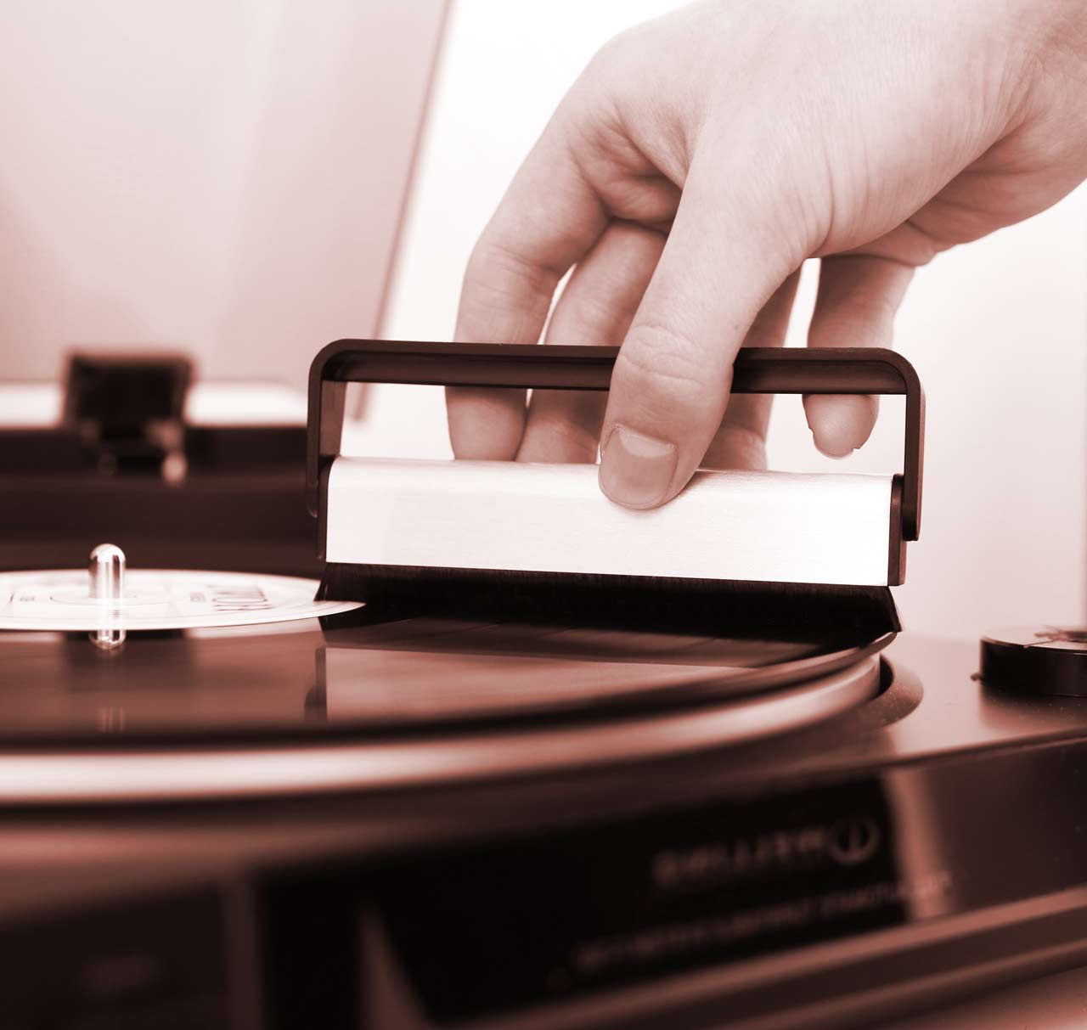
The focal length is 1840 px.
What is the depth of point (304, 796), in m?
0.208
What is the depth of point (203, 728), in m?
0.209
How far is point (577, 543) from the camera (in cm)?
28.4
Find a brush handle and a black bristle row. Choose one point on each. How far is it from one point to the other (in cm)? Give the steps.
Brush handle: at (598, 375), depth ≈ 30.1 cm
Black bristle row: at (618, 602), depth ≈ 29.0 cm
Gap across the image ≈ 3.7 cm
Depth gap = 30.1 - 29.0 = 1.1 cm
Total distance = sqrt(gap across the image^2 + depth gap^2) = sqrt(3.7^2 + 1.1^2) = 3.9 cm
